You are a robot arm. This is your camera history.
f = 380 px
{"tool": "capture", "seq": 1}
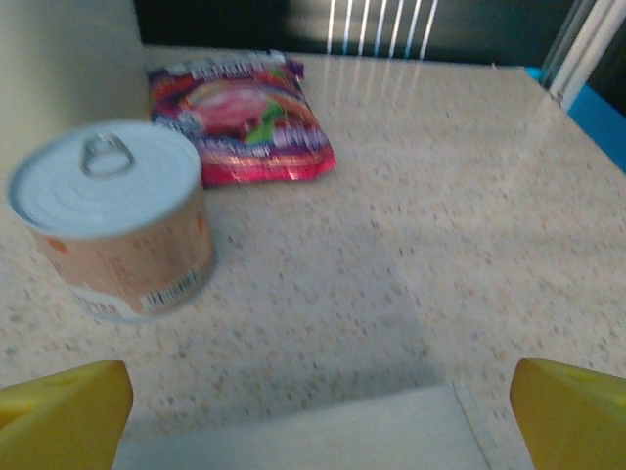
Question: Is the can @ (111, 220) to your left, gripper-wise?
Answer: yes

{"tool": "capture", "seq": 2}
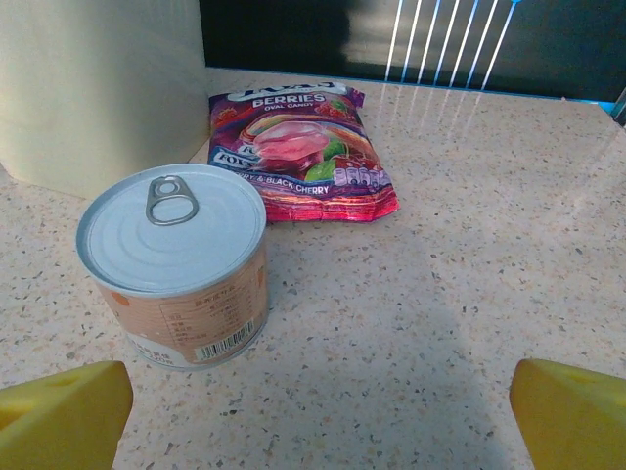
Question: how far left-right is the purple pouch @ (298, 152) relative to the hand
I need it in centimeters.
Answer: 1.3 cm to the left

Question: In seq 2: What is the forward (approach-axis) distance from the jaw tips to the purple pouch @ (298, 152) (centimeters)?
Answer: 18.3 cm

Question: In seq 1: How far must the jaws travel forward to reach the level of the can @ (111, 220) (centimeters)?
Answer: 6.3 cm

